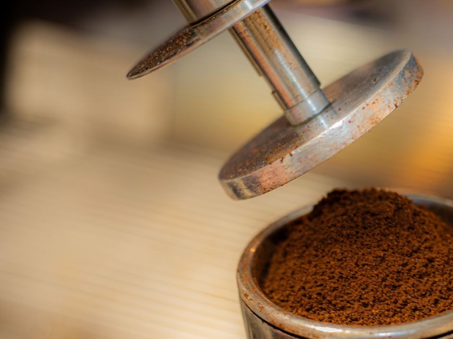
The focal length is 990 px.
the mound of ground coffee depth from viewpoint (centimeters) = 25.6
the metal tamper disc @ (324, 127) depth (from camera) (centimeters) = 23.9
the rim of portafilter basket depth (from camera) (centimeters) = 22.8
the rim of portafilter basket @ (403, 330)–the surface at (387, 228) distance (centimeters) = 4.2
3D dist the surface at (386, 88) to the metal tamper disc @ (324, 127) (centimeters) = 1.8
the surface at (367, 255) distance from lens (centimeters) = 25.8
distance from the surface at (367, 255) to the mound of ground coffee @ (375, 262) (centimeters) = 0.3
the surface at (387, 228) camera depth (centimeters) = 26.3
